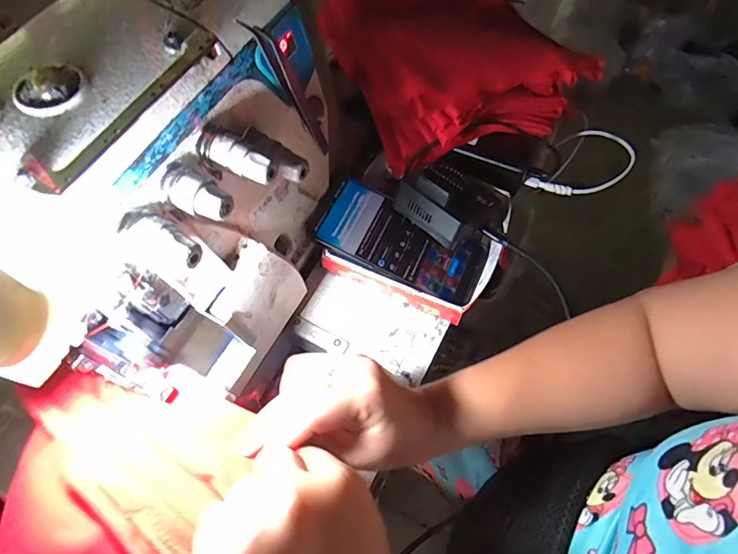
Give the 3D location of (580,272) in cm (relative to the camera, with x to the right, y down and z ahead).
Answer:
(62.5, -1.3, 129.5)

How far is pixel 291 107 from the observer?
0.324m

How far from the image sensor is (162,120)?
0.802 ft

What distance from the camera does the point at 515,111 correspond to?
434 mm

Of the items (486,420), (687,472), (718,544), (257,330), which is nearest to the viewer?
(718,544)

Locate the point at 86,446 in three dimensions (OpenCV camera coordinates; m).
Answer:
(-0.149, 0.090, 0.246)

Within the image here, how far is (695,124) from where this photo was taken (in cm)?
135.5

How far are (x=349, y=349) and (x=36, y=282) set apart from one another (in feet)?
0.815

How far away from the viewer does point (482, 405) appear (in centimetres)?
31.0

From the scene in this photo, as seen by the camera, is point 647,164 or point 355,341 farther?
point 647,164

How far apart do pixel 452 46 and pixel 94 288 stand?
329mm

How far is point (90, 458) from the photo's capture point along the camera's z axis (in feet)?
0.790

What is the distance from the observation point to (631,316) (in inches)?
12.48

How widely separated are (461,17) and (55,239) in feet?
1.212

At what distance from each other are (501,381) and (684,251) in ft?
1.582

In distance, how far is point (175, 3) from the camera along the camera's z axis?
262 mm

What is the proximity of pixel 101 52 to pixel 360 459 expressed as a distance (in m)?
0.270

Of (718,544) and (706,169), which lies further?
(706,169)

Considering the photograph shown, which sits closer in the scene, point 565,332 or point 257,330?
point 565,332

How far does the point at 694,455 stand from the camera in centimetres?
22.6

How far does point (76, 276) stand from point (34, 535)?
5.22 inches

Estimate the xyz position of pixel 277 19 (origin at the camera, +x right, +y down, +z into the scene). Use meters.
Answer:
(-0.057, -0.164, 0.290)

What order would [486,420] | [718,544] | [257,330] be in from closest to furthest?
[718,544]
[486,420]
[257,330]
